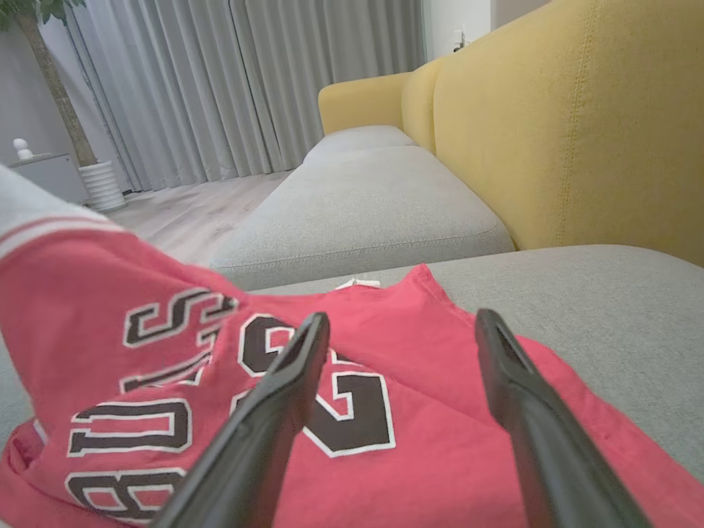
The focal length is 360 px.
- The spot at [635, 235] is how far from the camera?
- 49.9 cm
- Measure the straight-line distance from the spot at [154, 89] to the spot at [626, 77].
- 383.1 cm
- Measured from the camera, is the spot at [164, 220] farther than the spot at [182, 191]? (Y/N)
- N
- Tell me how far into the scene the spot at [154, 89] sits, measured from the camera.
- 342.1 cm
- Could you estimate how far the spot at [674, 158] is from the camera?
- 45.2 cm
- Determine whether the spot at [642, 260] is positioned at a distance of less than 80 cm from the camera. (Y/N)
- Y
